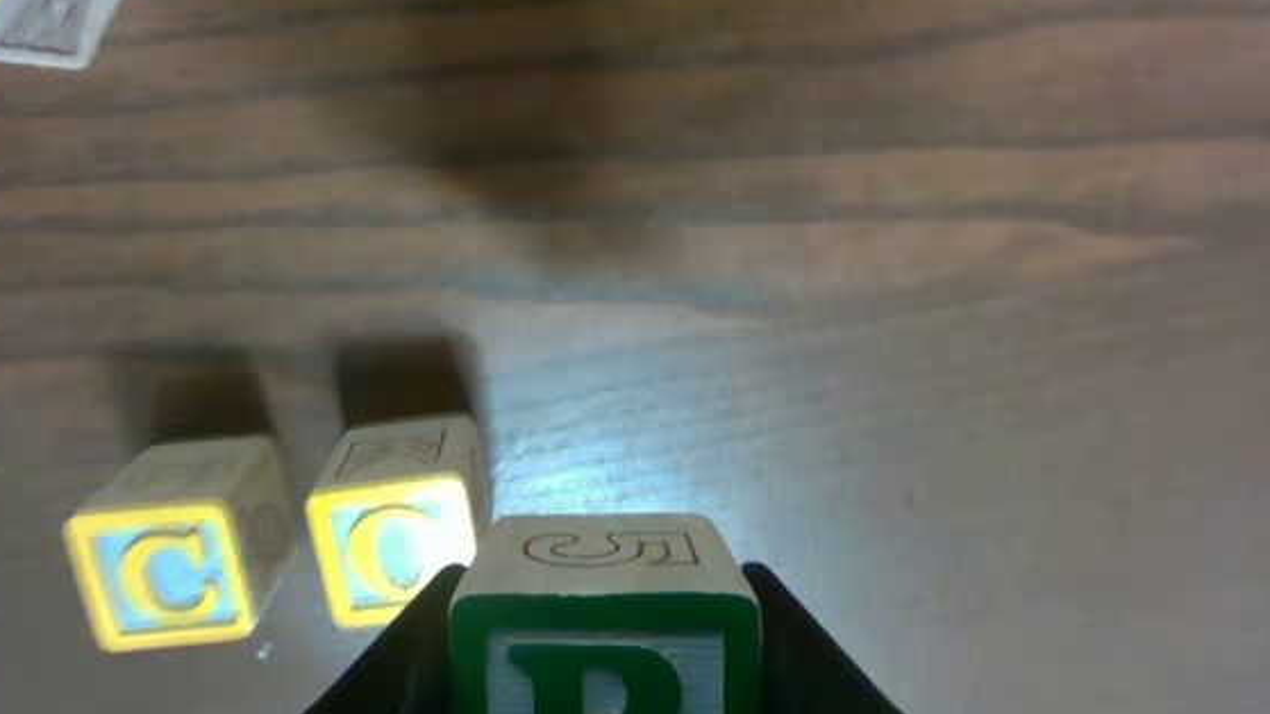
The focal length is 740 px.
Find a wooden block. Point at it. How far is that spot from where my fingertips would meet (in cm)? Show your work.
Where the fingertips would meet: at (584, 607), depth ≈ 9.5 cm
Wooden block: at (603, 608), depth ≈ 7.0 cm
Forward = object depth − fingertip depth = 7.0 − 9.5 = -2.5 cm
Right of the fingertips ≈ 0.2 cm
Down from the fingertips ≈ -0.9 cm
Total distance = √(forward² + right² + down²) = √((-2.5)² + 0.2² + (-0.9)²) = 2.7 cm
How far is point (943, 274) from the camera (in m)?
0.164
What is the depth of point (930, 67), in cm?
15.0
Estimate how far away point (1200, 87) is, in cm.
15.5
